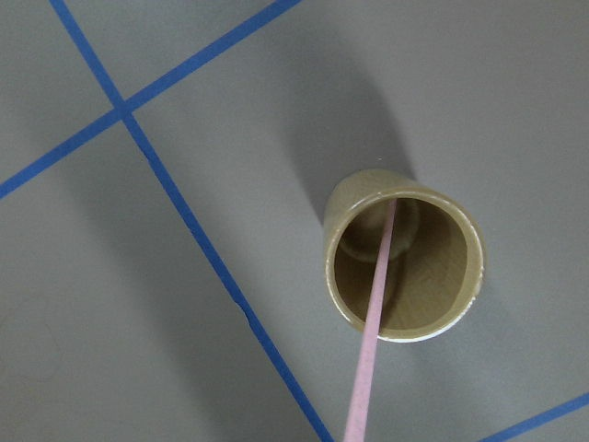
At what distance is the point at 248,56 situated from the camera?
0.324 metres

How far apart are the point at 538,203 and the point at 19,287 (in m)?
0.439

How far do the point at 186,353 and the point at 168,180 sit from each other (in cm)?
15.2

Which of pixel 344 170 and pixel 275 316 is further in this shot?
pixel 275 316

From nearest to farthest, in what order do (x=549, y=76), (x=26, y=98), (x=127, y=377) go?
(x=549, y=76)
(x=26, y=98)
(x=127, y=377)

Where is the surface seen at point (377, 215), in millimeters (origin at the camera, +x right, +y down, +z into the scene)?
(65, -4, 334)

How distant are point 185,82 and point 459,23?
0.209 m

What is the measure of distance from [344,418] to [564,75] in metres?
0.324

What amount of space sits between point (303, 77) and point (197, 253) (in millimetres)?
165

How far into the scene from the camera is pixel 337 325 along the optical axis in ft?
1.173

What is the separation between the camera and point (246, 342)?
366mm

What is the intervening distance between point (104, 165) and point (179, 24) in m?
0.127

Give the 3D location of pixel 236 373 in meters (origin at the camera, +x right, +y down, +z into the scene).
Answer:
(-0.052, 0.135, 0.373)

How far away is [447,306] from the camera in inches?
8.85

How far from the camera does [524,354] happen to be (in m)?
0.350

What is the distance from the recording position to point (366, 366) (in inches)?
7.40

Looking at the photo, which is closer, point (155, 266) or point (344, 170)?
point (344, 170)

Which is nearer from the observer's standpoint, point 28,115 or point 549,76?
point 549,76

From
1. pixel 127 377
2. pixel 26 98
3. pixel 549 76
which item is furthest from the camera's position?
pixel 127 377

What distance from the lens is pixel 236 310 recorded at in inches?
14.25

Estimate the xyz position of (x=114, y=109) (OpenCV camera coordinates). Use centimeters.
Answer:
(-14.4, -8.8, 33.9)

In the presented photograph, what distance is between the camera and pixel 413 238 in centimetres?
33.1

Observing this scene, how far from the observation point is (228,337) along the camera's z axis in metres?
0.367
